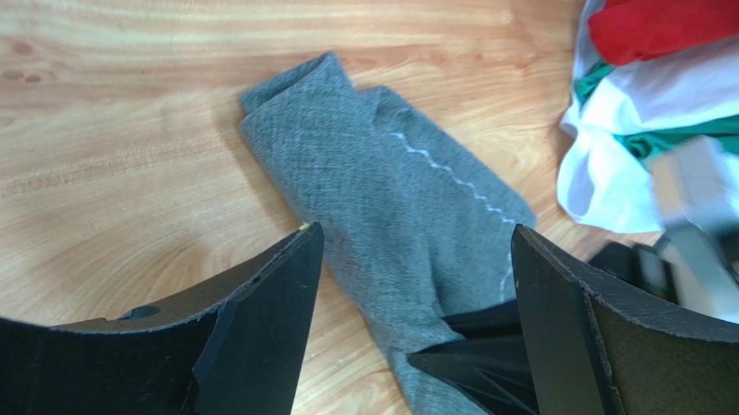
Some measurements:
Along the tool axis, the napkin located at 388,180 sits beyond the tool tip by 69 mm.
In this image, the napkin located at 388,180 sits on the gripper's left.
